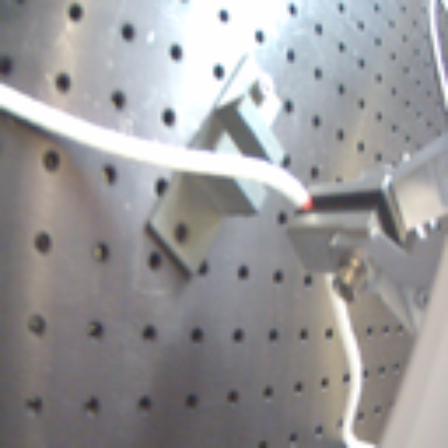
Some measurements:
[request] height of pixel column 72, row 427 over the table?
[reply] 0mm
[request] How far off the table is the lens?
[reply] 146mm
